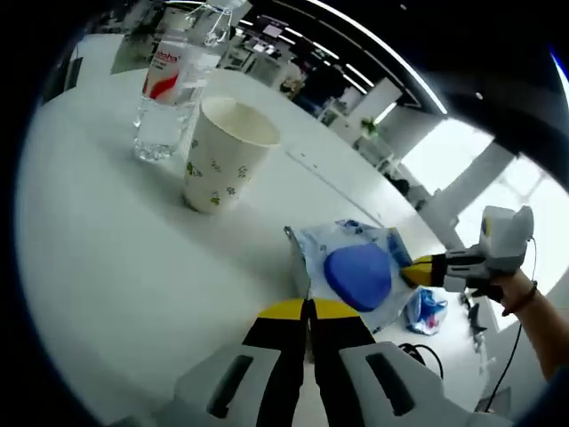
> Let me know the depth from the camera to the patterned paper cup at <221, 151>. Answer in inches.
Approximately 4.0 inches.
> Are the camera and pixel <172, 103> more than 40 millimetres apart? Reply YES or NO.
YES.
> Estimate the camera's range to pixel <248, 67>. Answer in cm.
Estimated at 198.8 centimetres.
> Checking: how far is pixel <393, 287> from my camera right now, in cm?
Pixel <393, 287> sits about 20.6 centimetres away.
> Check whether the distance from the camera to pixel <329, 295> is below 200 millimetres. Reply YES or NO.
YES.
